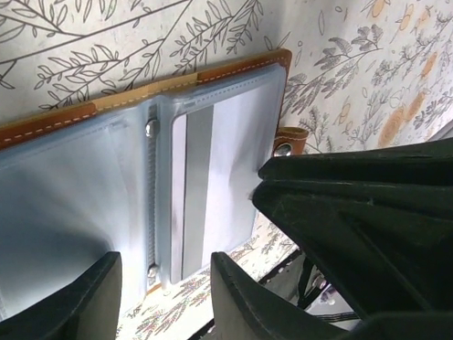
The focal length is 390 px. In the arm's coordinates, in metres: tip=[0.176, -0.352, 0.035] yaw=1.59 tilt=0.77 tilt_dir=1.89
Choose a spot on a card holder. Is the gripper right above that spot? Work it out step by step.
Card holder: pixel (43, 192)
Where the gripper would land: (140, 233)
Error right in the image ≈ -0.035 m
Error up in the image ≈ 0.038 m
Image right, in the arm's axes = (cos(yaw), sin(yaw)) = (cos(1.59), sin(1.59)) = (-0.019, 1.000)
Image up, in the arm's axes = (-sin(yaw), cos(yaw)) = (-1.000, -0.019)
Move = error right * image right + error up * image up = -0.035 * (-0.019, 1.000) + 0.038 * (-1.000, -0.019) = (-0.037, -0.036) m
New position = tip + move = (0.176, -0.352) + (-0.037, -0.036) = (0.139, -0.388) m
Distance to move = sqrt((-0.037)^2 + (-0.036)^2) = 0.052 m
Lined up (within 0.02 m)? 0.052 >= 0.02, so no
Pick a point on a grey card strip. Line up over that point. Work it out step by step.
Grey card strip: pixel (201, 118)
Where the gripper would land: (140, 233)
Error right in the image ≈ 0.026 m
Error up in the image ≈ 0.045 m
Image right, in the arm's axes = (cos(yaw), sin(yaw)) = (cos(1.59), sin(1.59)) = (-0.019, 1.000)
Image up, in the arm's axes = (-sin(yaw), cos(yaw)) = (-1.000, -0.019)
Move = error right * image right + error up * image up = 0.026 * (-0.019, 1.000) + 0.045 * (-1.000, -0.019) = (-0.045, 0.025) m
New position = tip + move = (0.176, -0.352) + (-0.045, 0.025) = (0.131, -0.327) m
Distance to move = sqrt((-0.045)^2 + 0.025^2) = 0.051 m
Lined up before the move (within 0.02 m)? 0.051 >= 0.02, so no
